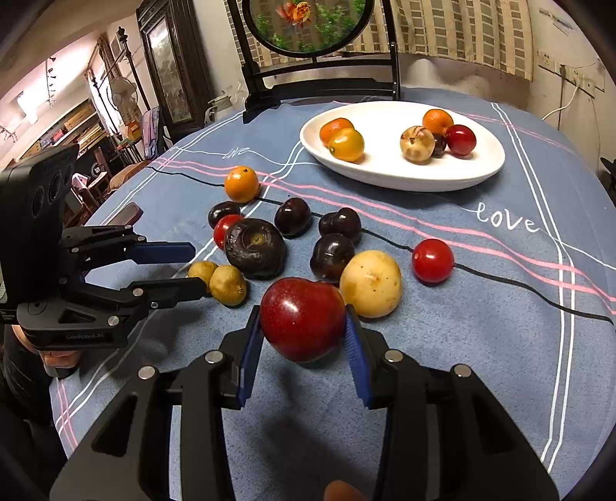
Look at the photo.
Given the surface at <450, 79> and the surface at <179, 159>, return the one closer to the camera.
The surface at <179, 159>.

Of the surface at <366, 242> and the surface at <288, 80>, is the latter farther from the camera? Write 1 for yes and 0 for no.
1

is the camera less than 27 centimetres away from the surface at <405, 268>
Write 1 for yes and 0 for no.
1

From where this photo was taken, how far away is the surface at <163, 358> in cm?
13.8 centimetres.

How far is the surface at <364, 263> located from the surface at <179, 159> in cm?
43.8 centimetres.

What depth would a depth sensor at the camera report for the surface at <364, 263> in cm?
12.2 centimetres.

